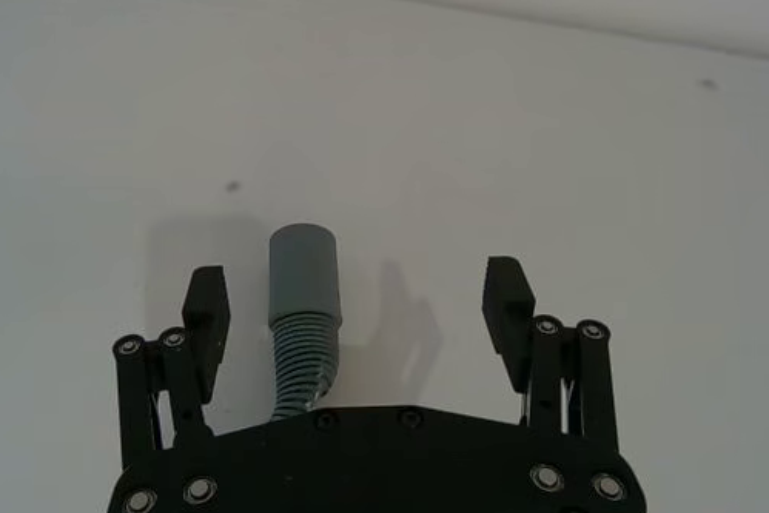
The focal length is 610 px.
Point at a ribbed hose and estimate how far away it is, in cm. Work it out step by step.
Location: (307, 353)
Edges: (275, 366), (336, 367)
Size in the image = sqrt((336 - 275)**2 + (367 - 366)**2) = 61 px
Actual size ~ 2.1 cm
Depth = focal length * actual size / size in the image = 610 * 2.1 / 61 = 21.0 cm
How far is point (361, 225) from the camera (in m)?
0.271
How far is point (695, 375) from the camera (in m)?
0.244
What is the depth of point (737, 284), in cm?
26.7
